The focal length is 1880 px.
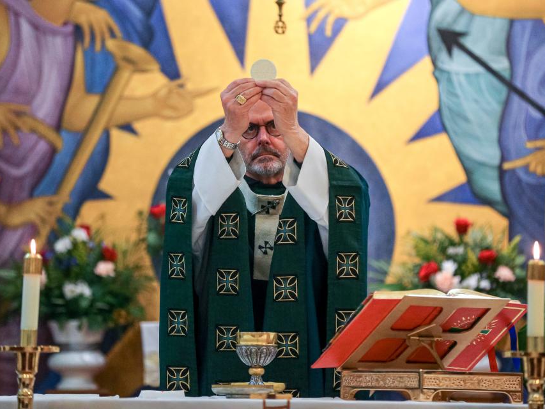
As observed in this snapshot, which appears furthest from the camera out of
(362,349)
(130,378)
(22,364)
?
(130,378)

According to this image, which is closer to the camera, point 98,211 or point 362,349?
point 362,349

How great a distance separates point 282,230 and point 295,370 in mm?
711

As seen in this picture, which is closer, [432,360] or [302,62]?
[432,360]

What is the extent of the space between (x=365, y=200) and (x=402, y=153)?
9987 millimetres

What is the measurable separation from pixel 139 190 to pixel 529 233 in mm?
3748

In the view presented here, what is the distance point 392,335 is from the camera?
545cm

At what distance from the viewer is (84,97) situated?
18.3 metres

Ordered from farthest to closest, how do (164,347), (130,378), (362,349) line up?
(130,378) > (164,347) > (362,349)

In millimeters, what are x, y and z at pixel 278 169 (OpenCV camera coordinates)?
(27, -164, 8859)

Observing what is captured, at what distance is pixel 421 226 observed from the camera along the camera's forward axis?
1805 cm

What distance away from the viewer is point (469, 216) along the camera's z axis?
713 inches

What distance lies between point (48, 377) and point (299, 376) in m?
9.37

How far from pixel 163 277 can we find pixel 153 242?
8.91 m

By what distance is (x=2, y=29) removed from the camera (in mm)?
18247

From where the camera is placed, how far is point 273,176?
891 cm

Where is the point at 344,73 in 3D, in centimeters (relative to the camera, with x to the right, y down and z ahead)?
(71, -130, 1859)

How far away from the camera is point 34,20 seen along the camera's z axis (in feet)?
60.1

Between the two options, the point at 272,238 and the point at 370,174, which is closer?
the point at 272,238

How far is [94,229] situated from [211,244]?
9546 millimetres

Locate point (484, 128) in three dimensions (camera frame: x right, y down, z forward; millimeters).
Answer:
(2072, -746, 18378)

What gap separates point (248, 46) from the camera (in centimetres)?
1860

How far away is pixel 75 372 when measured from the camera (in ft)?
53.1
